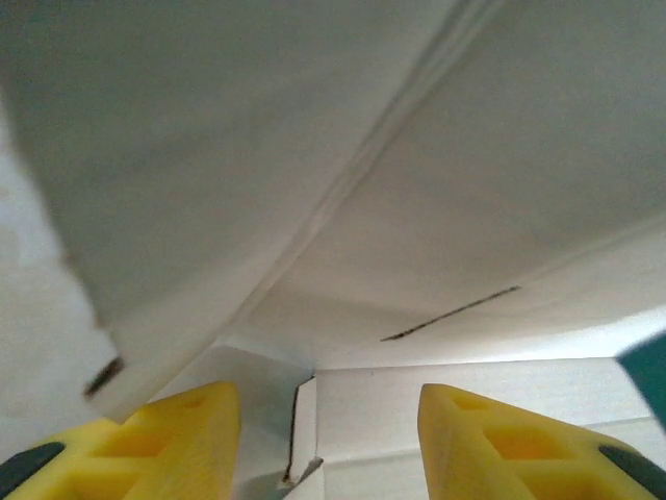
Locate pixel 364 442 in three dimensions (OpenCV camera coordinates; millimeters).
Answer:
(13, 62, 134)

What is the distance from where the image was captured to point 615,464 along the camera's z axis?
0.195 ft

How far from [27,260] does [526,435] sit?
128 millimetres

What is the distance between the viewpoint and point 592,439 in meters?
0.066

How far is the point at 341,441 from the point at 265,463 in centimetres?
2.6

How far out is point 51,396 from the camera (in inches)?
4.15

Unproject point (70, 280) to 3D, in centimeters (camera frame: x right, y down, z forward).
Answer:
(-7.2, 0.8, 11.4)

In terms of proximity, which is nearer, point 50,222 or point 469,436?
point 469,436

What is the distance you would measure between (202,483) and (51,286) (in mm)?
75

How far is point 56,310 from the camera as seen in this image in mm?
111

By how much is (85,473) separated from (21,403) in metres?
0.062

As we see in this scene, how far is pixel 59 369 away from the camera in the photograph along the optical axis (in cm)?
10.8

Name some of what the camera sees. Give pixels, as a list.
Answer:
- white box panels [417, 207]

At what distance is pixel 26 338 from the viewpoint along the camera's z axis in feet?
0.350

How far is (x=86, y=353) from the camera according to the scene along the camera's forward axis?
111 mm

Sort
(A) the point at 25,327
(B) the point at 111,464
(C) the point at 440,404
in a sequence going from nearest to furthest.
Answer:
(B) the point at 111,464 < (C) the point at 440,404 < (A) the point at 25,327

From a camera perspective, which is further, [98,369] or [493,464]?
[98,369]

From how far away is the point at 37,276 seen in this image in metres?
0.111
